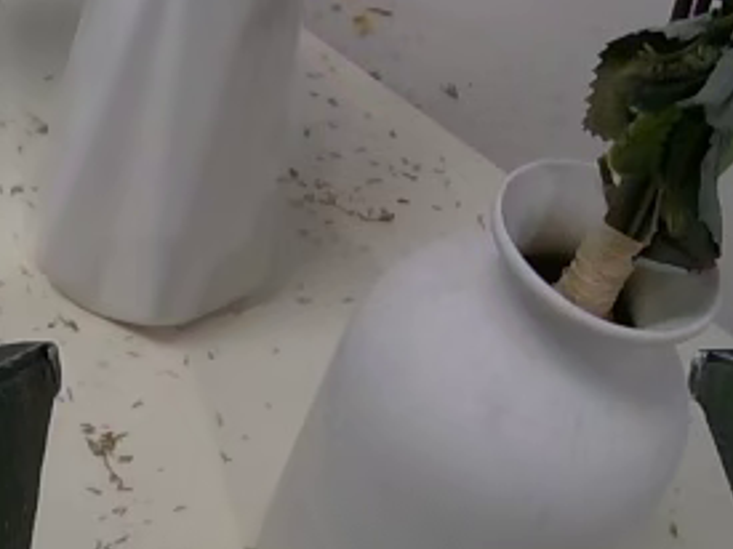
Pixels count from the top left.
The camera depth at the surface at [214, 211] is 0.294 m.
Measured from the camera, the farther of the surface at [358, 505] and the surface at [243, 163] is the surface at [243, 163].
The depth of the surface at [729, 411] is 0.102 m.
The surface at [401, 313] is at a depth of 0.214 m.
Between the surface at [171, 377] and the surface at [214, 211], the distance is 0.056 m.
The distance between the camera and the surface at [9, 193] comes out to 0.344 m.
